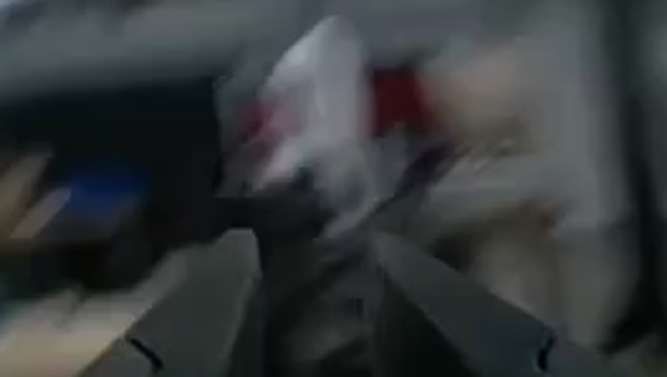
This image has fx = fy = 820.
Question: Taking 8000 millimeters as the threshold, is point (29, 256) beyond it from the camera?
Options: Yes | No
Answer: No

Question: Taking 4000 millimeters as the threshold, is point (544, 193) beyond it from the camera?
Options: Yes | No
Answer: No

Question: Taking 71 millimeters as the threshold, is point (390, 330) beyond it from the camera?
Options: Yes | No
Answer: Yes

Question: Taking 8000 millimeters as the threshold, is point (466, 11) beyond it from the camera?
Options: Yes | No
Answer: No

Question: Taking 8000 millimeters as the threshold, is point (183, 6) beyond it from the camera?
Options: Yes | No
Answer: No

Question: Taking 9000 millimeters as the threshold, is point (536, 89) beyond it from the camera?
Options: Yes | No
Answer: No

